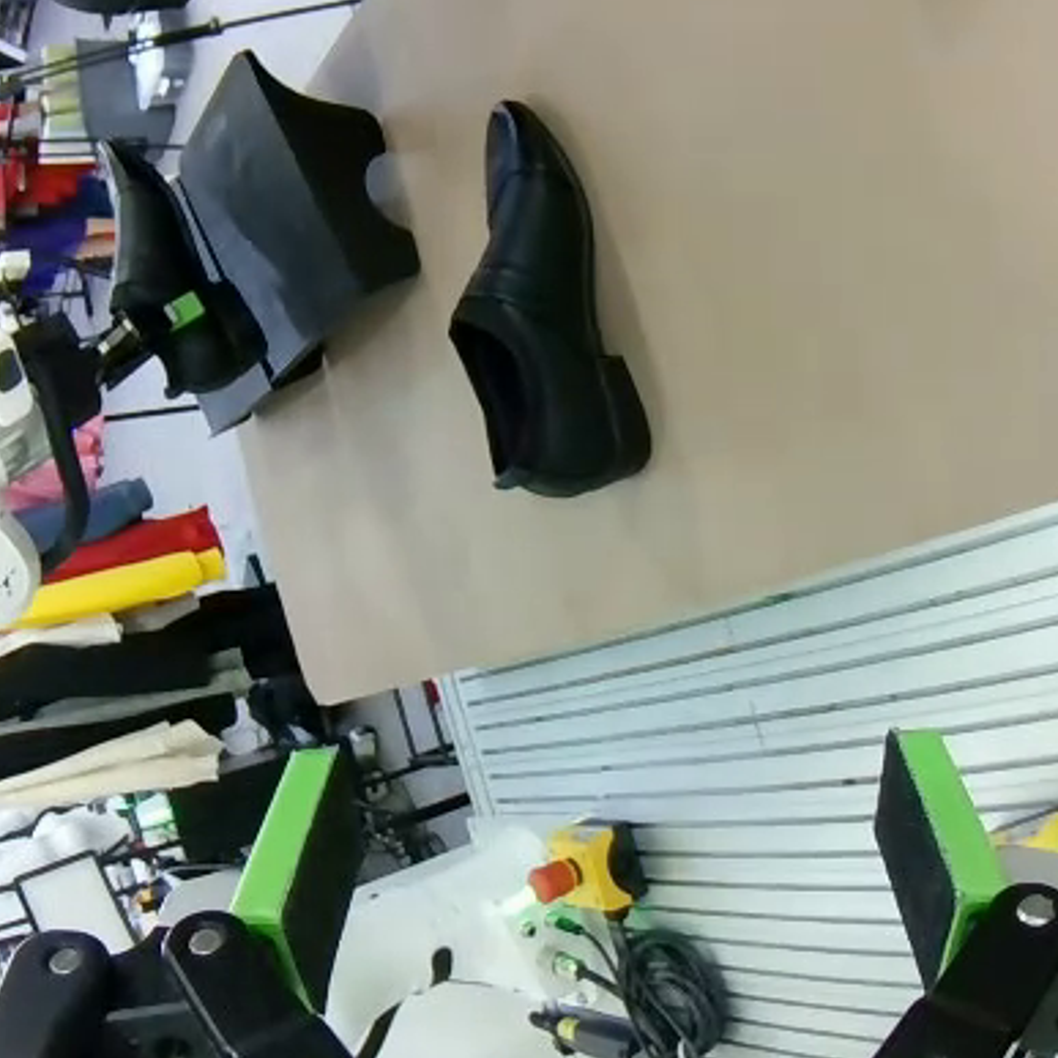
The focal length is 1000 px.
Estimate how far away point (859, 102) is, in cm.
47.0
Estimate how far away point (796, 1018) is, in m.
0.813
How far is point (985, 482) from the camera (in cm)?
45.8
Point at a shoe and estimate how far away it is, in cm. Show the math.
Pixel: (567, 433)
Edges: (452, 323), (591, 284)
Span in pixels = √((591 − 452)² + (323 − 284)²) = 144 px
True span ≈ 9.2 cm
Depth = focal length × true span ÷ span in pixels = 1000 × 9.2 ÷ 144 = 63.9 cm
